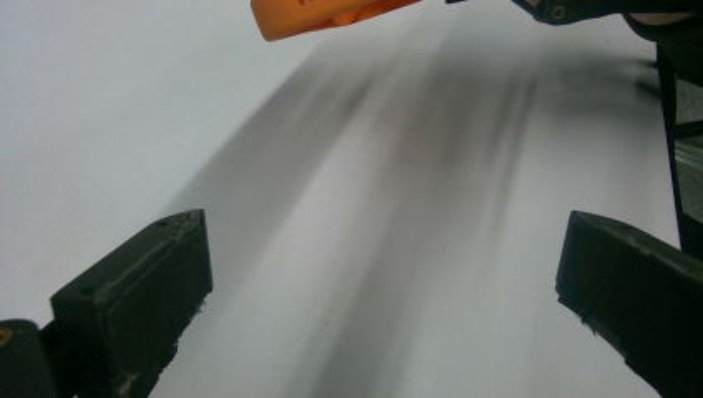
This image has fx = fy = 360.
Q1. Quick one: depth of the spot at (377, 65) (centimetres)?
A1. Approximately 26.6 centimetres.

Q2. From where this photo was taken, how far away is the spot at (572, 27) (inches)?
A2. Depth: 13.0 inches.

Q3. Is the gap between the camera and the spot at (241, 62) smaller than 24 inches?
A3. yes

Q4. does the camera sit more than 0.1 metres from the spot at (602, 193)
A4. yes

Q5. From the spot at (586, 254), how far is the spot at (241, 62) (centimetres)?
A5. About 24.0 centimetres apart.

